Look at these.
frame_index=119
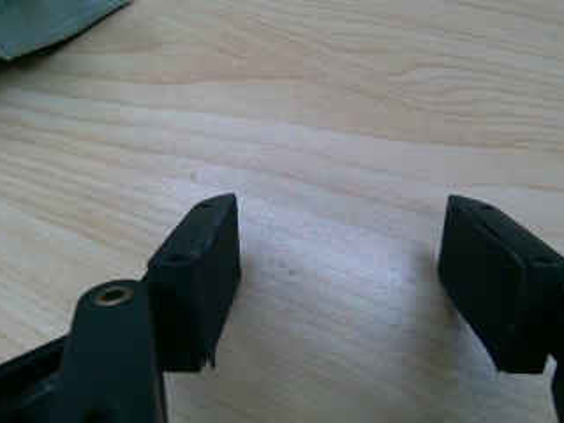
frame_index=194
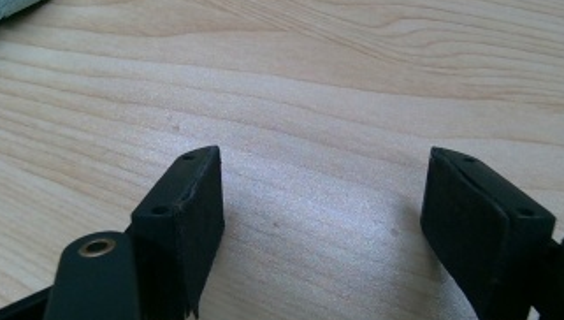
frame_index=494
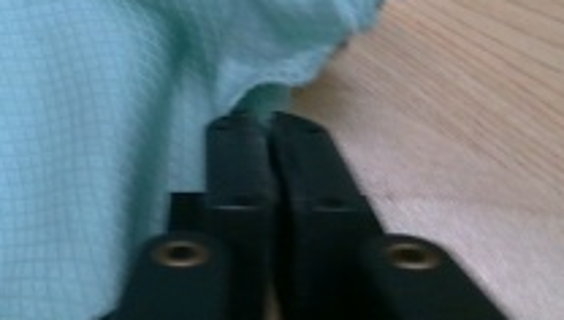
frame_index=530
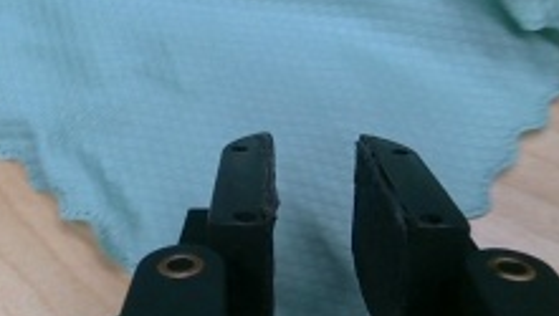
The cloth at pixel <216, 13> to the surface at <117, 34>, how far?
~2.7 cm.
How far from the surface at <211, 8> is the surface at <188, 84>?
~2.6 cm.
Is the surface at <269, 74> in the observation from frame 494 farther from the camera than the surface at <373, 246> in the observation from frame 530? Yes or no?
Yes.
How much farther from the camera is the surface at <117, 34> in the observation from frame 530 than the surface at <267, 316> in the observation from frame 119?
4.7 cm.
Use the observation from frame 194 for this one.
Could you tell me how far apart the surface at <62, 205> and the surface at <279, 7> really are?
~10.4 cm.
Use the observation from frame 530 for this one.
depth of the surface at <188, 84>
~14.0 cm.
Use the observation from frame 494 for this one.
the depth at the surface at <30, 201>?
~9.5 cm.
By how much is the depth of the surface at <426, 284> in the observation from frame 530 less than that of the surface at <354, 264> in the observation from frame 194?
2.8 cm.
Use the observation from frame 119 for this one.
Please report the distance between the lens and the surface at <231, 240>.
~8.7 cm.
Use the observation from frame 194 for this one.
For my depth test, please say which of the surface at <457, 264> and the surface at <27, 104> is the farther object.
The surface at <27, 104>.
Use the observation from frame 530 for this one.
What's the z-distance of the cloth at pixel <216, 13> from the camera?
~15.1 cm.
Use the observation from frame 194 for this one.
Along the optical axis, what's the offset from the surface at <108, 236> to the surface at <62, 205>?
~4.5 cm.
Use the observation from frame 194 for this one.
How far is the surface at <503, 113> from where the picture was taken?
~12.4 cm.
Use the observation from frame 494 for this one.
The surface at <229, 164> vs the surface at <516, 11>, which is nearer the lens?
The surface at <229, 164>.
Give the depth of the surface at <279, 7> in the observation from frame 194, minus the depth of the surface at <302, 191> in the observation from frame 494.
7.1 cm.
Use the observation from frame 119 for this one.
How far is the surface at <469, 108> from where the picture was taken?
~13.3 cm.
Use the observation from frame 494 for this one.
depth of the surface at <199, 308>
~6.2 cm.
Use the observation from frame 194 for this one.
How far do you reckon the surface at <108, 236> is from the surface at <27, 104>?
~9.0 cm.
